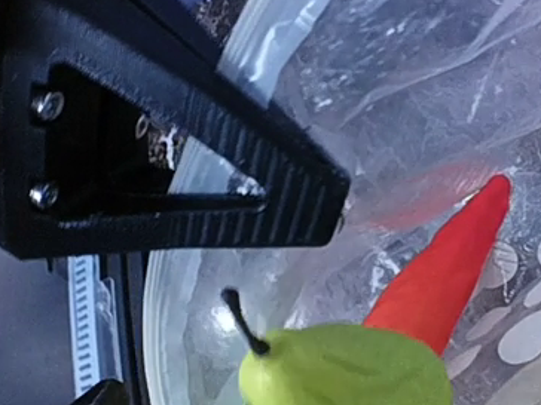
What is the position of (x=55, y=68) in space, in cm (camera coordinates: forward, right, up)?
(9.2, -4.3, 2.5)

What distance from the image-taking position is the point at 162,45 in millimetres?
92

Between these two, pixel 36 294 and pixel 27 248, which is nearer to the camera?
pixel 27 248

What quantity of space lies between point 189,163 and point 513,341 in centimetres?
29.1

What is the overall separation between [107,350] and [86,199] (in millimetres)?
414

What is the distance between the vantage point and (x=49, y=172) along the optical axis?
10.4 centimetres

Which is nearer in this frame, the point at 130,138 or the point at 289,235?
the point at 289,235

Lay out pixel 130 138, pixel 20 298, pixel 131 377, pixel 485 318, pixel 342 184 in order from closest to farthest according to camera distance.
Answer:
pixel 342 184 < pixel 130 138 < pixel 485 318 < pixel 131 377 < pixel 20 298

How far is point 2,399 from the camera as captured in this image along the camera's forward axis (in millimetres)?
533

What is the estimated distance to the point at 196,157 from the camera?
0.360 feet

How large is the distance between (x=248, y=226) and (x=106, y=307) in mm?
446

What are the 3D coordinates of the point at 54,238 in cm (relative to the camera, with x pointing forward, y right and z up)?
(11.0, -5.0, -0.9)

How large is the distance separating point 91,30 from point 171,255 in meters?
0.055

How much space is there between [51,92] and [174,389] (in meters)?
0.081

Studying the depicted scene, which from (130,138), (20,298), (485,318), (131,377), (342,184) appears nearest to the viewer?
(342,184)

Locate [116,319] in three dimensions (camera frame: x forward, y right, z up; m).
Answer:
(0.491, -0.156, -0.118)

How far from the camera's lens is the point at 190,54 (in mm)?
96

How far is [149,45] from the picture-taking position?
9.1 cm

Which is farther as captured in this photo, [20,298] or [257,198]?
[20,298]

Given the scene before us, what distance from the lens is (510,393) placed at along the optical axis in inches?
11.73

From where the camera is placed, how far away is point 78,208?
0.111 metres

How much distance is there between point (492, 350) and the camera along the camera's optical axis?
0.317m

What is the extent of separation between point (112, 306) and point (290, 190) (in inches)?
17.67
